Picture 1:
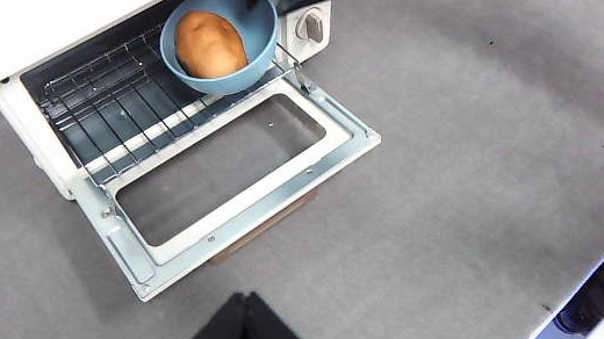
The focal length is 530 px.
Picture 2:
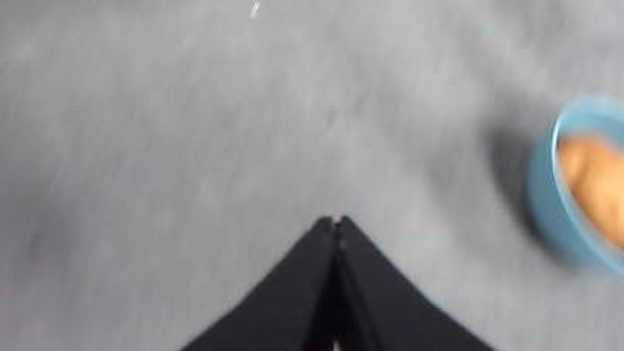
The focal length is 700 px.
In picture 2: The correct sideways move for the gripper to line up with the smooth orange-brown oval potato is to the right.
